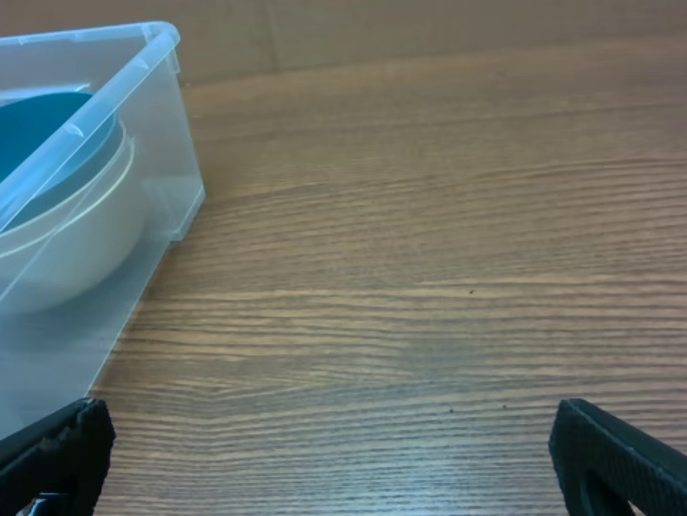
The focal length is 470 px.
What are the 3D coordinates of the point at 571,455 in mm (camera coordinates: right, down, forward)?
(44, 38, 90)

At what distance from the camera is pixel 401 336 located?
27.8 cm

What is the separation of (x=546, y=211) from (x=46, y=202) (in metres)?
0.318

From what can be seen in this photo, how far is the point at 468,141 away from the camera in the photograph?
421 mm

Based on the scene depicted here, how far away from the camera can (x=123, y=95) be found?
261 millimetres

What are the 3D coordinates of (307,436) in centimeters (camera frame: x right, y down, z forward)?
(-1.9, 9.2, 24.0)

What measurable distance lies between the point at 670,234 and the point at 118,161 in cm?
36.1

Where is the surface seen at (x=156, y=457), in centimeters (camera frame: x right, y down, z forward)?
(-9.8, 10.5, 23.9)

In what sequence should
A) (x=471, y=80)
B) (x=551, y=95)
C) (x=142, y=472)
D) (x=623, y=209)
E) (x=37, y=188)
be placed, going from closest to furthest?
(x=37, y=188)
(x=142, y=472)
(x=623, y=209)
(x=551, y=95)
(x=471, y=80)

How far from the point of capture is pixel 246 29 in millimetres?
551

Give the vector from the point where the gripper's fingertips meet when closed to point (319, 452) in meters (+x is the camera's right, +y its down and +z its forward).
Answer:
(-0.008, 0.063, 0.138)

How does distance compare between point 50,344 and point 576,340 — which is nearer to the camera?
point 50,344

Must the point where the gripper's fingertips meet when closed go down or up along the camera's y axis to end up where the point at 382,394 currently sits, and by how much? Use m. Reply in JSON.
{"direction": "down", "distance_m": 0.039}

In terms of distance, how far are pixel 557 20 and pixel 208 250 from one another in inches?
19.00

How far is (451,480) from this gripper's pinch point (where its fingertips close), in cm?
15.1

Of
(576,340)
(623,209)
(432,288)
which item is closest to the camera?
(576,340)

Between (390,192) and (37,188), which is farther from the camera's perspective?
(390,192)

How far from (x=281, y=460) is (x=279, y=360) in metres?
0.060

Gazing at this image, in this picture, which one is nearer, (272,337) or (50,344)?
(50,344)

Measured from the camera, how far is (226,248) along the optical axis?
13.85 inches

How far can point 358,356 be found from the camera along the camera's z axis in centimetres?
27.1

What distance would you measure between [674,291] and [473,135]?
0.211 m

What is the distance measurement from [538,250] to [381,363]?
5.38 inches

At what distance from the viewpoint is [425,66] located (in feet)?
1.790

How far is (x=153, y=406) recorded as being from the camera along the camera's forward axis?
26.1 cm

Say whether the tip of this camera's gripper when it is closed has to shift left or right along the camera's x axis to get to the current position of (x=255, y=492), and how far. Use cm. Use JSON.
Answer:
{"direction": "left", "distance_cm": 3.9}

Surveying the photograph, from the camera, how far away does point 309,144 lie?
0.449 m
